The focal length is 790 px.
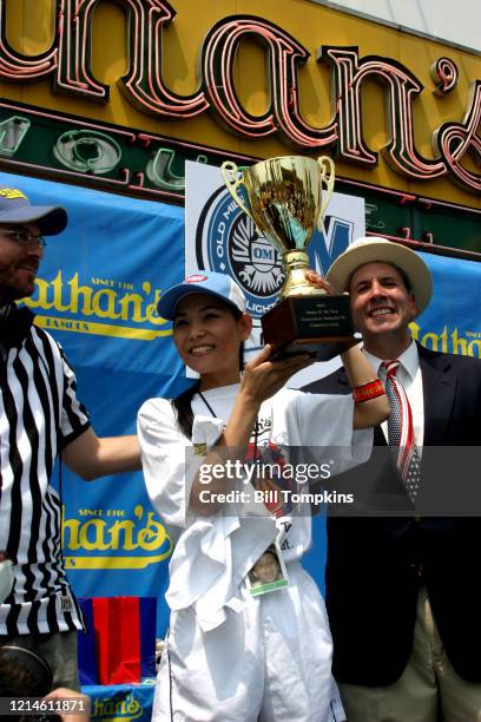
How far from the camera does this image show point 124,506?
12.6 feet

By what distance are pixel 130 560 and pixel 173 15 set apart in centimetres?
346

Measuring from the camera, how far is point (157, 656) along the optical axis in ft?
11.0

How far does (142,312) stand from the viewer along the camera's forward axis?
4027 mm

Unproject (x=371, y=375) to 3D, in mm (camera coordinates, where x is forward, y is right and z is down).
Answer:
(2096, 347, 39)

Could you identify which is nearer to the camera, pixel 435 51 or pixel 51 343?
pixel 51 343

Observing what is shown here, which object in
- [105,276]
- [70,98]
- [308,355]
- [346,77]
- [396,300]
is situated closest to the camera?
[308,355]

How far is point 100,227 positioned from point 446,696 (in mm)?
2697

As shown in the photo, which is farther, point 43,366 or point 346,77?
point 346,77

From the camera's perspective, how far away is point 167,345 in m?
4.06

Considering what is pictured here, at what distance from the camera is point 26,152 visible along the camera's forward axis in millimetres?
4578

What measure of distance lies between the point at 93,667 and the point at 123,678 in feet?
0.45

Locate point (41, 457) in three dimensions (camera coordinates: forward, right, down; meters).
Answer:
(1.97, -0.49, 0.24)

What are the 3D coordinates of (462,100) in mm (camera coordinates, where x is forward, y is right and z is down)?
(6293, 1759, -2058)

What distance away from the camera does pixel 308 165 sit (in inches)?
90.2

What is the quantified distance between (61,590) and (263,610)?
19.9 inches

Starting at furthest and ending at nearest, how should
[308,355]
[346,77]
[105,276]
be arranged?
[346,77] > [105,276] > [308,355]

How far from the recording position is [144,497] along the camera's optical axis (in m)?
3.90

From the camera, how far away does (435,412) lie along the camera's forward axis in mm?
2336

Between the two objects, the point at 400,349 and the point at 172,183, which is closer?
the point at 400,349

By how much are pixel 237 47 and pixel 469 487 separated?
13.2ft

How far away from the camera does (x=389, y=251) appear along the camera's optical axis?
249cm

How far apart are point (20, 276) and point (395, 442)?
1.15 metres
